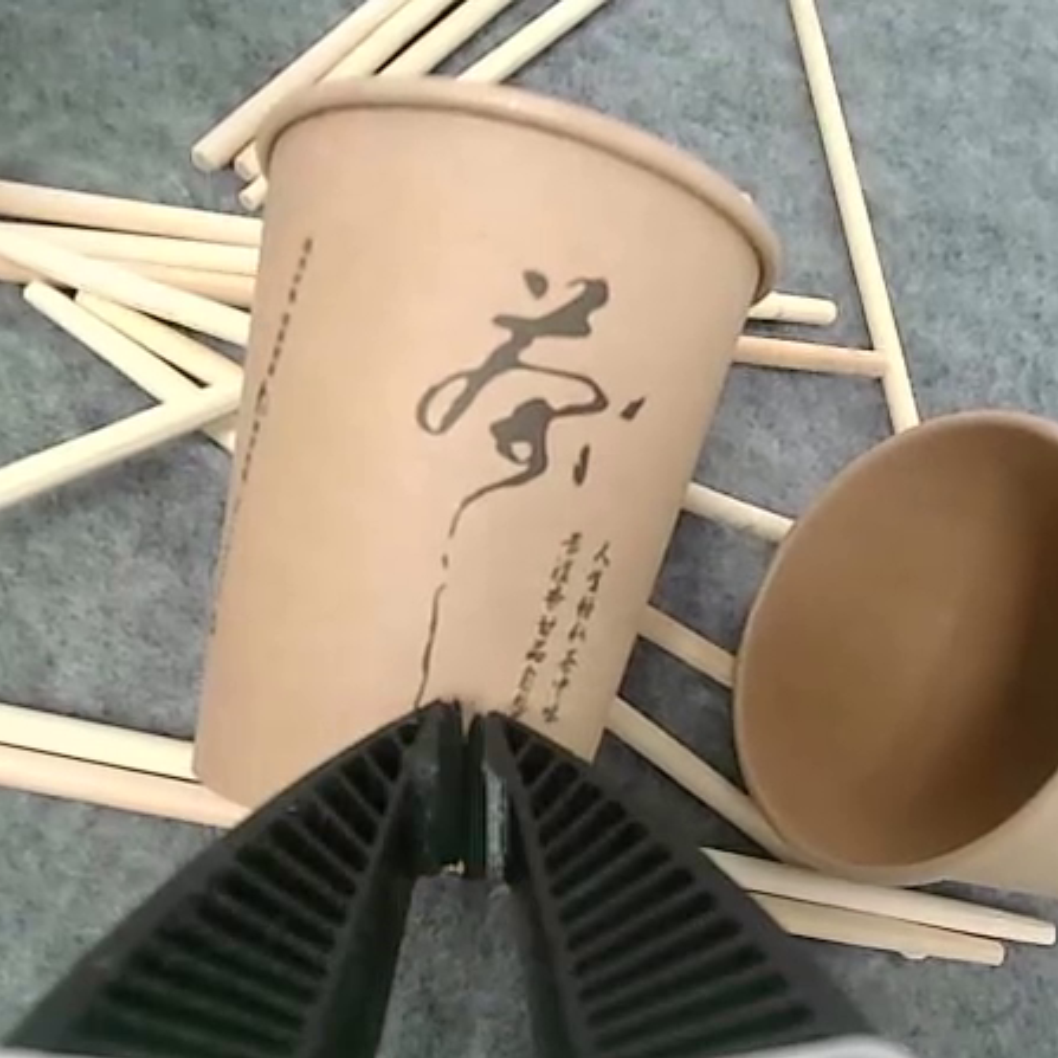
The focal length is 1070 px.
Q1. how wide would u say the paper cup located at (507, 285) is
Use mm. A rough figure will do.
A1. roughly 60 millimetres

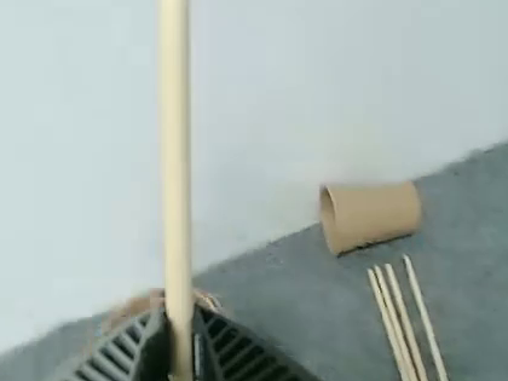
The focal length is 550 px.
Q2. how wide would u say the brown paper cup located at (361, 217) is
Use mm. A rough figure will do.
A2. roughly 51 millimetres

